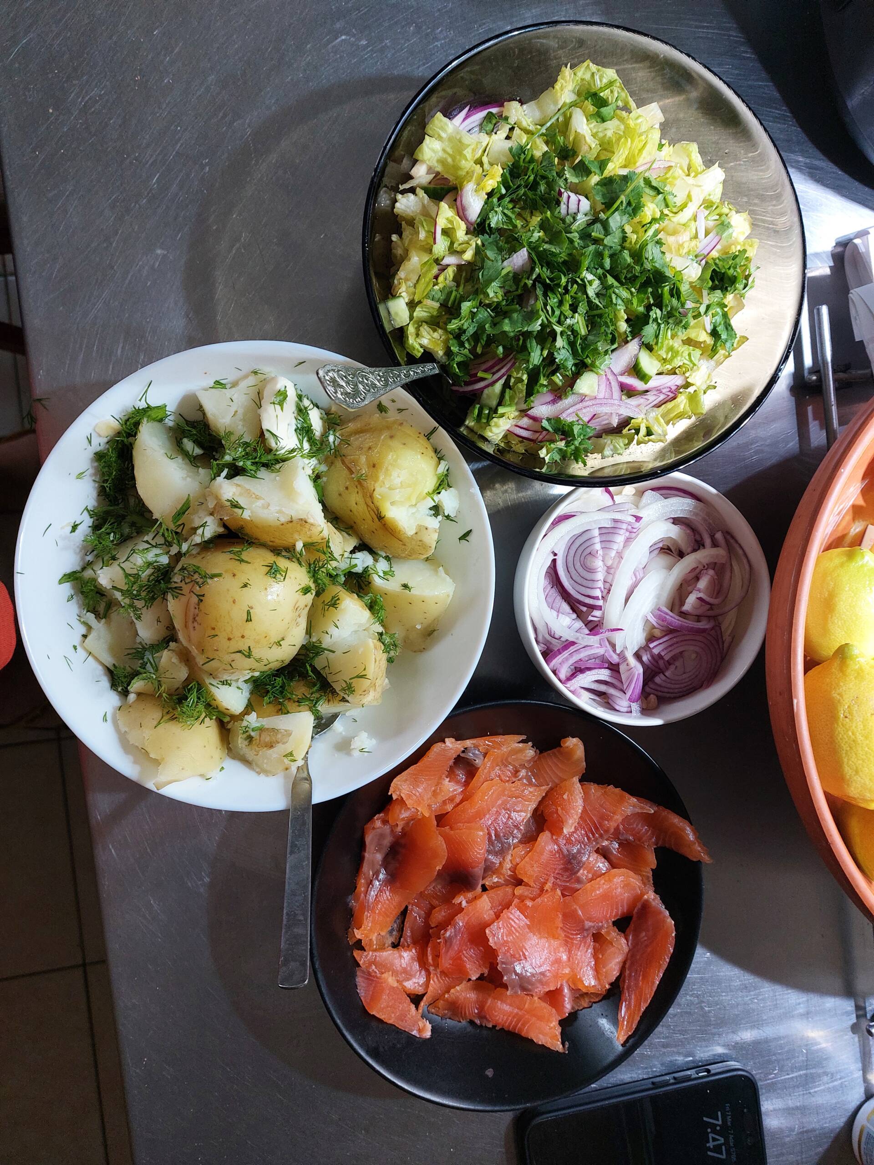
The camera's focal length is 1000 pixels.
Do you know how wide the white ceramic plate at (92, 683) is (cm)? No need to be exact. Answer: I'd say 24 centimetres.
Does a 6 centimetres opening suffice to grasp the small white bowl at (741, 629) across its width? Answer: No
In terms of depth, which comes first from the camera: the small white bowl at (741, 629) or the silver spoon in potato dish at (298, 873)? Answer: Pretty sure it's the silver spoon in potato dish.
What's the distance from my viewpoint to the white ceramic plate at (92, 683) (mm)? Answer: That's 516 millimetres.
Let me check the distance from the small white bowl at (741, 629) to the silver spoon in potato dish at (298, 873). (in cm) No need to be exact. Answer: Just about 29 centimetres.
